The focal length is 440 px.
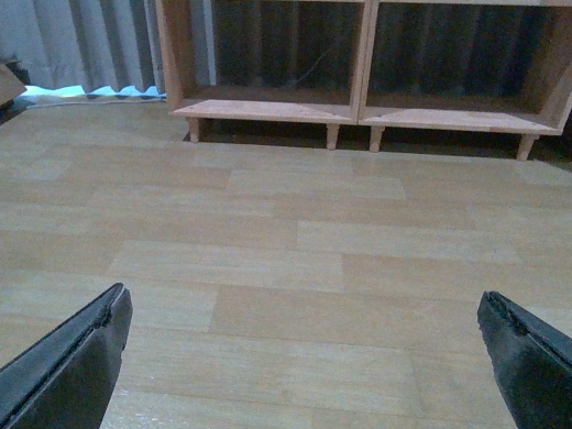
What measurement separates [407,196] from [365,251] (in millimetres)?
289

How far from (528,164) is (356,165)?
53.9 centimetres

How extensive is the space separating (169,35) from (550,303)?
1.206 m

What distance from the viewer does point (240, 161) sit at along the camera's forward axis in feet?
4.359

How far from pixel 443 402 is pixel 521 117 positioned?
112.9 centimetres

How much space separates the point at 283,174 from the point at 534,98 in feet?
3.034

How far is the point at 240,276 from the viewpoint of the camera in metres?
0.883

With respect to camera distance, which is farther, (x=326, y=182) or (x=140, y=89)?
(x=140, y=89)

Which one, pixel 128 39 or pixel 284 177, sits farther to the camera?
pixel 128 39

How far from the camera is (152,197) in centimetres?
113.2

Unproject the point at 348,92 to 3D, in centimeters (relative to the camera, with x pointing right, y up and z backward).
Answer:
(22.6, 44.4, -161.3)

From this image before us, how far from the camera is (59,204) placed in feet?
3.558

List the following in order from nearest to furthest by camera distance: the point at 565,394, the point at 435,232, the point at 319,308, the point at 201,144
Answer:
the point at 565,394
the point at 319,308
the point at 435,232
the point at 201,144

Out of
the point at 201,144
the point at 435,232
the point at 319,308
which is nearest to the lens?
the point at 319,308

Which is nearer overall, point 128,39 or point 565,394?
point 565,394

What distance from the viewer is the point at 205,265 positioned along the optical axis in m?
0.908

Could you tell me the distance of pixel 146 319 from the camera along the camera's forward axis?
775 mm

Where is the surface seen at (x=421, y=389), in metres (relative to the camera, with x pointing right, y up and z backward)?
(0.208, -0.269, -0.682)

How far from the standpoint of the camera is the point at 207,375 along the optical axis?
686mm

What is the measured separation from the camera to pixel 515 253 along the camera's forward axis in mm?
989

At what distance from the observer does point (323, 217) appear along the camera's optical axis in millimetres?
1080

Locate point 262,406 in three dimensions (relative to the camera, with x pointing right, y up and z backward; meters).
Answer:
(-0.035, -0.284, -0.648)

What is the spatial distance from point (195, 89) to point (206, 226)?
0.754 meters
